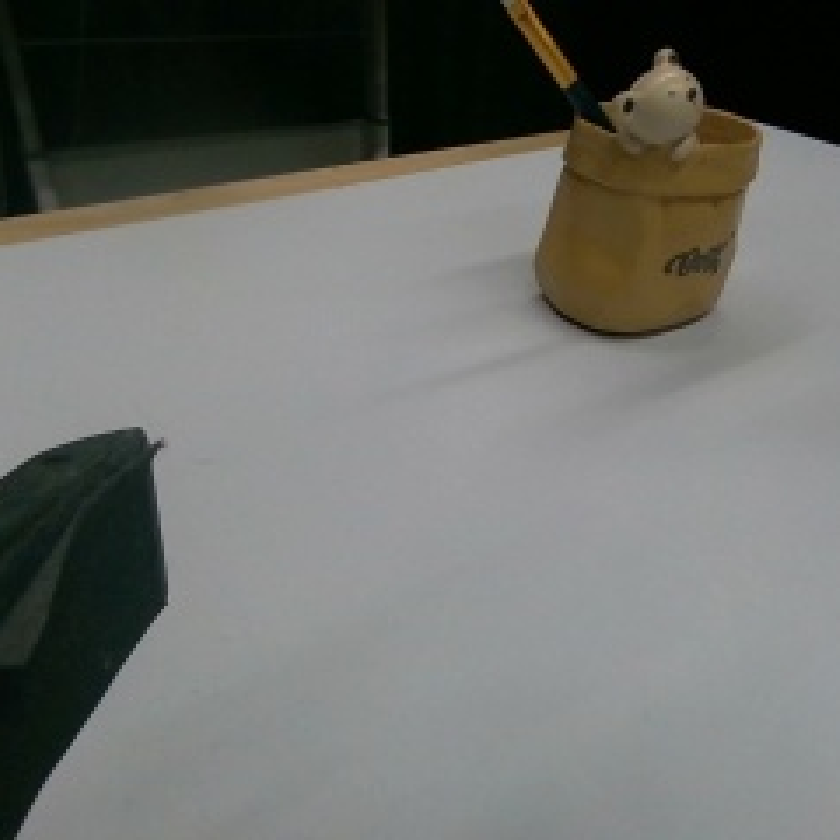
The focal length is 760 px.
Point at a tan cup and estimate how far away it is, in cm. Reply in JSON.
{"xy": [635, 253], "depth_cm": 29.3}
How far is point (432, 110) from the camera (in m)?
1.858
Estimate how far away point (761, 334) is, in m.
0.326
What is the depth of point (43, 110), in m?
1.438
